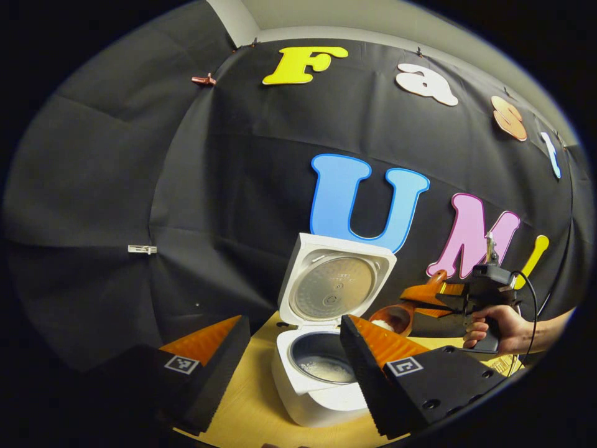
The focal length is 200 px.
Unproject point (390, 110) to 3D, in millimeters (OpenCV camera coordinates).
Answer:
(280, -392, 463)

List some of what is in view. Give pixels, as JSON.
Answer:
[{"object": "white rice cooker", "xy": [307, 398]}, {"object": "cable", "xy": [535, 317]}, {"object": "brown wooden spoon", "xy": [394, 316]}]

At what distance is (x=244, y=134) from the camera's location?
569mm

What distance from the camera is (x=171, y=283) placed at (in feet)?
1.902

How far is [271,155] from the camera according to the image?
56.3 cm

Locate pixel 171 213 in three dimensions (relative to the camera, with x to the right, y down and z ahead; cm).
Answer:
(-42.3, -4.1, 56.5)

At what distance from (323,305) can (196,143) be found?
2.273ft

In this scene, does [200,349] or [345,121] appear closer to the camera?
[200,349]

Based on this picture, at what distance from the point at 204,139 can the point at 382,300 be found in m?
0.874

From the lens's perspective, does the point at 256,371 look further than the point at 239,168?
No

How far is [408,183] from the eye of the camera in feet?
1.579

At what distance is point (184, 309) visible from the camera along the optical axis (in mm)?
613

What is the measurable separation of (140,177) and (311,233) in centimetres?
55.3

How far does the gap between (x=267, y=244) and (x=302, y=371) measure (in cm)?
44.2

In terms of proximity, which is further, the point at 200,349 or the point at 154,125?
the point at 154,125

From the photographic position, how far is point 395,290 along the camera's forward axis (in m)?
0.558

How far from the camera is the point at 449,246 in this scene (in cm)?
47.9

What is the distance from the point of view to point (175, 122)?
48.4cm
